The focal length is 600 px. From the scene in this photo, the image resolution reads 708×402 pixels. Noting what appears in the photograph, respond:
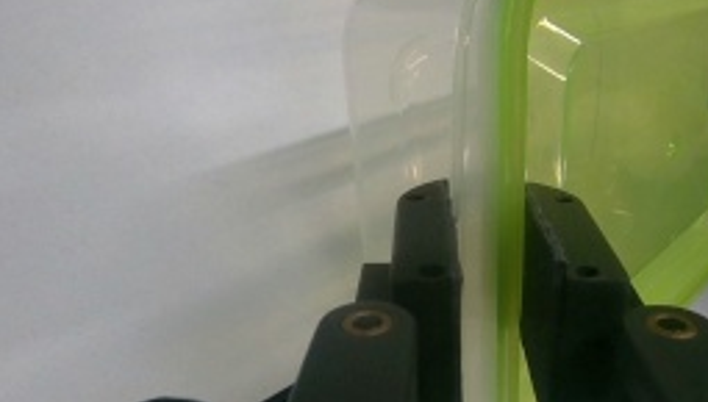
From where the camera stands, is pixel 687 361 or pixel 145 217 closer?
pixel 687 361

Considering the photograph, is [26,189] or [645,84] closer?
[26,189]

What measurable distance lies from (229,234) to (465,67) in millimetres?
73

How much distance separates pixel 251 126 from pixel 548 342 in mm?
102

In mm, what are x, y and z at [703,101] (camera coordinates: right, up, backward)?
(109, 32, -177)

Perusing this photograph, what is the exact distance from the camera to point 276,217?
155 mm

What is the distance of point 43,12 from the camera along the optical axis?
146 millimetres

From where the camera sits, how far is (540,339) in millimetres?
86

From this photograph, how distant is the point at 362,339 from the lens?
7.1cm

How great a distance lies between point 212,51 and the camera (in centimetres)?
16.3

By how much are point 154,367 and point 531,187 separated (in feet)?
0.278

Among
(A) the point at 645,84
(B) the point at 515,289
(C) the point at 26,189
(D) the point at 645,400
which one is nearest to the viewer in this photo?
(D) the point at 645,400

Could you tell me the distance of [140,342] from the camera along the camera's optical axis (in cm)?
13.0

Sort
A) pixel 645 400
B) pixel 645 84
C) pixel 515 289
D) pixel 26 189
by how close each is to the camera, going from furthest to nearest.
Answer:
pixel 645 84 > pixel 26 189 > pixel 515 289 > pixel 645 400

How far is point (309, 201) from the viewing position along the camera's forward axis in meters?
0.161

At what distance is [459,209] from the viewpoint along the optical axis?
104 mm

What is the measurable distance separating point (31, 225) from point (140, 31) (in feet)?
0.176

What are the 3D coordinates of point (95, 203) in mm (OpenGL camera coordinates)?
(-53, -1, -136)

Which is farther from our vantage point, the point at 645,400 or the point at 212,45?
the point at 212,45

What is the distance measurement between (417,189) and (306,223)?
0.167 ft

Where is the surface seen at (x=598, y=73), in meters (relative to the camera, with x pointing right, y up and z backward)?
(0.063, 0.033, -0.151)

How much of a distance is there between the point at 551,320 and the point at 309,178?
94 millimetres

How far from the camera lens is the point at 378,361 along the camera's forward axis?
2.61 inches
